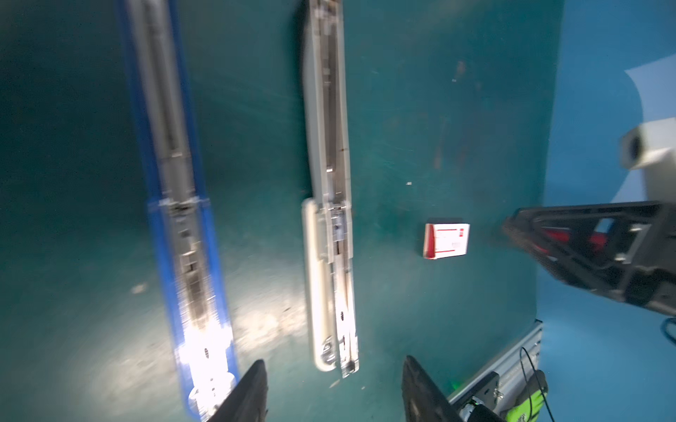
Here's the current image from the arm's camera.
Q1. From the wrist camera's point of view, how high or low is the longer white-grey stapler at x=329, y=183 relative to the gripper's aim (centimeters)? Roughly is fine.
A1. Up 4 cm

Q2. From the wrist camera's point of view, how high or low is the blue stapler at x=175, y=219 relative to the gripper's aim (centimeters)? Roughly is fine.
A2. Up 3 cm

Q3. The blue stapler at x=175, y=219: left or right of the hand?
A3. Left

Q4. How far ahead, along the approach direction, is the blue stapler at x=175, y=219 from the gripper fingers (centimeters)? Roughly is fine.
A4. About 7 cm

